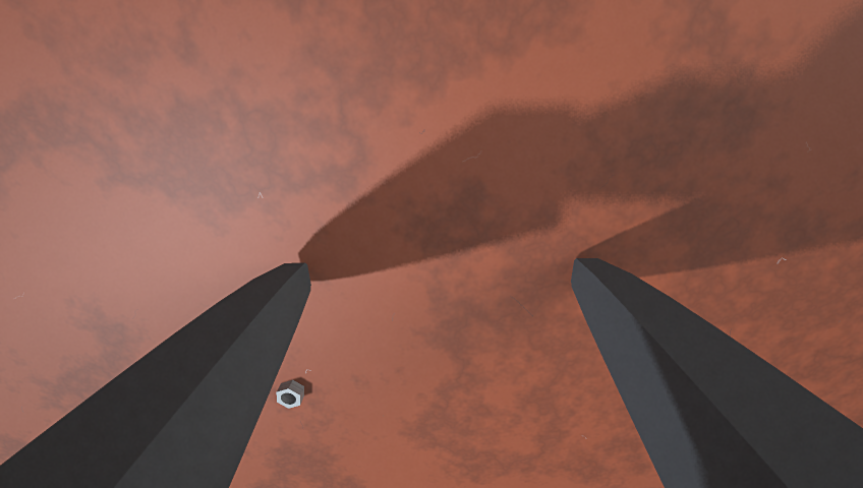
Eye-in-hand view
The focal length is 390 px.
- the nut lateral offset from jaws (cm; positive means right): -6.2
- the spot at 21,135 L-R distance from jaws (cm; count right as positive): -12.9
- horizontal and vertical end effector correction for the spot at 5,192 (cm; use signs: + is right and down): [-14.3, -2.7]
- the spot at 5,192 offset from the fingertips along pointing direction (cm): 0.5
- the spot at 42,124 horizontal offset from tool tip (cm; count right as positive): -12.1
